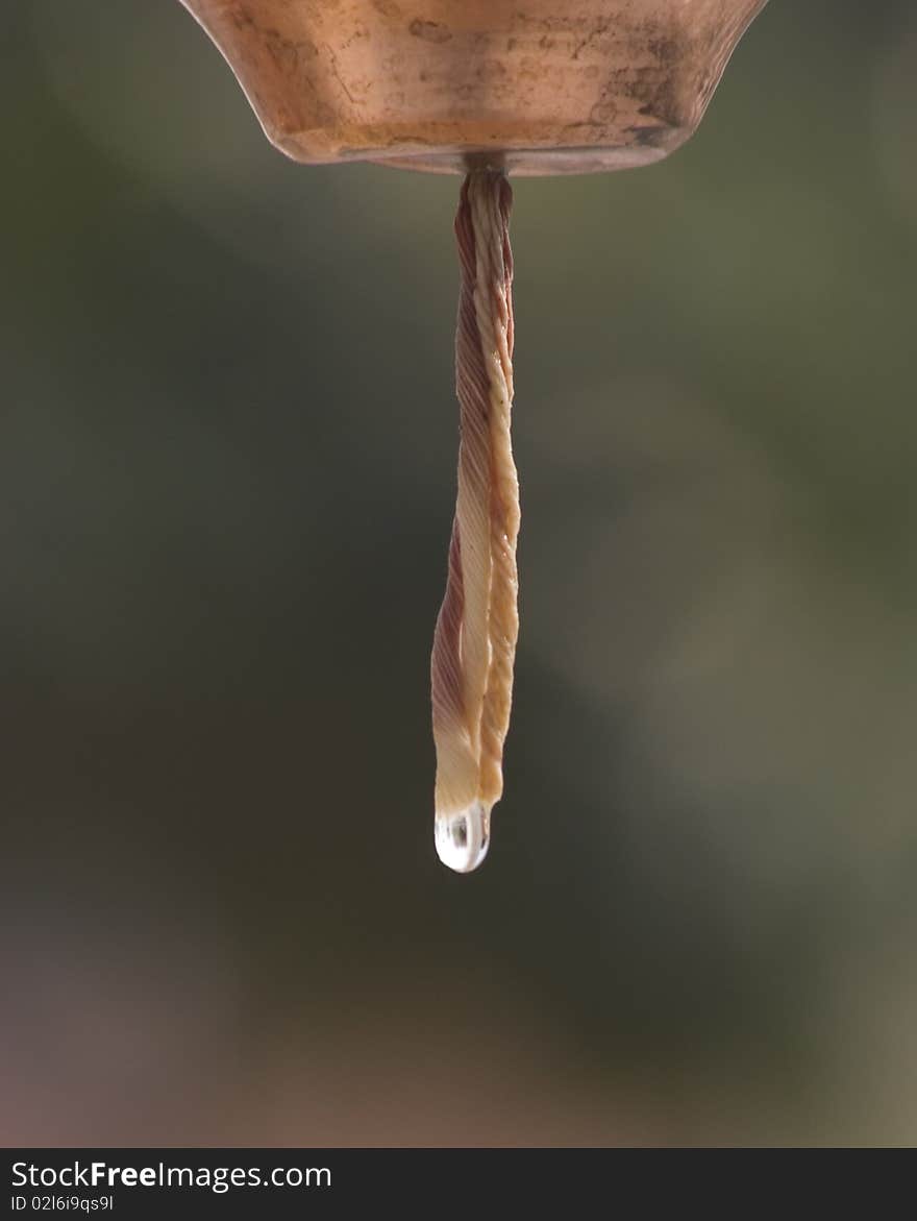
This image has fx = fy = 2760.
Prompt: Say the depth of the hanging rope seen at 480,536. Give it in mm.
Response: 248 mm

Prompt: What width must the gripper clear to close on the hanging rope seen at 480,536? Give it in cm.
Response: 0.5 cm

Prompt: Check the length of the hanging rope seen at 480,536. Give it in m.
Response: 0.063 m

